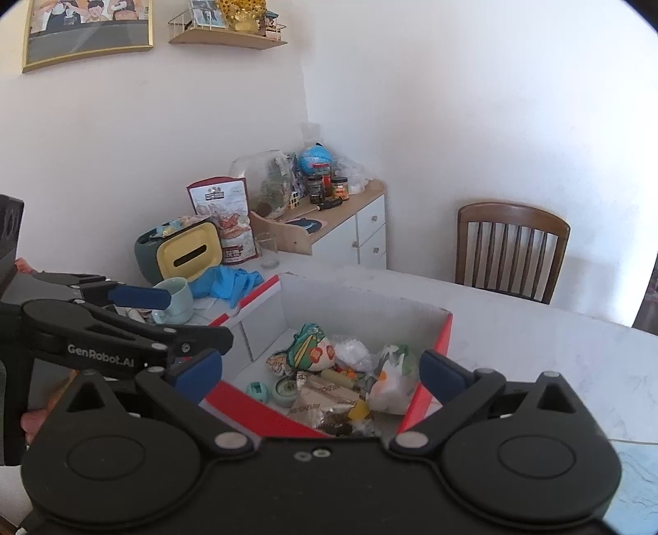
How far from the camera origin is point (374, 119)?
1.14m

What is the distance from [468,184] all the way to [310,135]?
71.6 cm

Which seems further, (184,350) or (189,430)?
(184,350)

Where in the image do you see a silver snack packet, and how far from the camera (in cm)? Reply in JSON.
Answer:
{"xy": [325, 401], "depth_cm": 31.7}

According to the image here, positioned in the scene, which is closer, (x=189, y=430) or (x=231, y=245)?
(x=189, y=430)

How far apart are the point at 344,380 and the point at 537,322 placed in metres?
0.38

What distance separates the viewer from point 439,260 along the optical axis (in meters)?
1.29

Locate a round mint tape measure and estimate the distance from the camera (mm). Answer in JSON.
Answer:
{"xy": [286, 389], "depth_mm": 402}

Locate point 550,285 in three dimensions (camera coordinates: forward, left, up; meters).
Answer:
(0.959, -0.888, -0.016)

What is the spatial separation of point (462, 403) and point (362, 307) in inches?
14.49

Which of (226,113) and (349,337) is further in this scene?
(226,113)

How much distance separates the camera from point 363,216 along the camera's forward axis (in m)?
1.10

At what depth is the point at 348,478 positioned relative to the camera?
1.85 inches

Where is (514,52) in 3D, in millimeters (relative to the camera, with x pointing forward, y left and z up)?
(704, -690, 825)

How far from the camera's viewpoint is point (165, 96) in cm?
68.8

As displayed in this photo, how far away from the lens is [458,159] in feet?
3.43

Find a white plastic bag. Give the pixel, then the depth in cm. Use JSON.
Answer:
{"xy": [391, 379], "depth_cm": 33.6}

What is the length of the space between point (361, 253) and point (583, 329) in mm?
830

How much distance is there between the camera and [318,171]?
1.19 metres

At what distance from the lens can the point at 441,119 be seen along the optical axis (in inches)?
39.25
